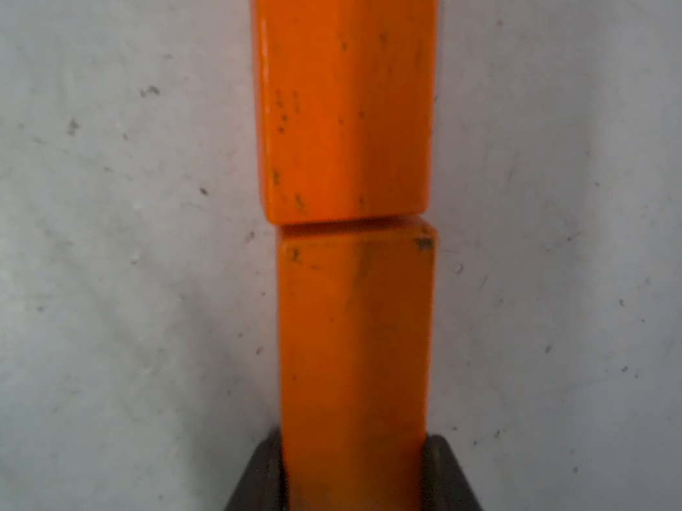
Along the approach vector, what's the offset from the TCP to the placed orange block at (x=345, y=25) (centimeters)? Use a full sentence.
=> The fingertips would draw even with the placed orange block at (x=345, y=25) after a forward move of 1.0 centimeters.
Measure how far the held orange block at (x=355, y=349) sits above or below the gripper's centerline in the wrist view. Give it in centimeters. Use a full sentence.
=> The gripper's vertical error to the held orange block at (x=355, y=349), expressed in its own frame, is 3.2 centimeters up.
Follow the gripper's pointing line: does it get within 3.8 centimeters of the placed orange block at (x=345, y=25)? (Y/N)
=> N.
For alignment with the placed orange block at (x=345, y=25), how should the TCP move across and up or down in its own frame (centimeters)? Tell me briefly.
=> Move the gripper 0.2 centimeters left and 8.2 centimeters up.
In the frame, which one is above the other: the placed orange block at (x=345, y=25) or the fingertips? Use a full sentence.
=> The placed orange block at (x=345, y=25) appears above the fingertips in the frame.
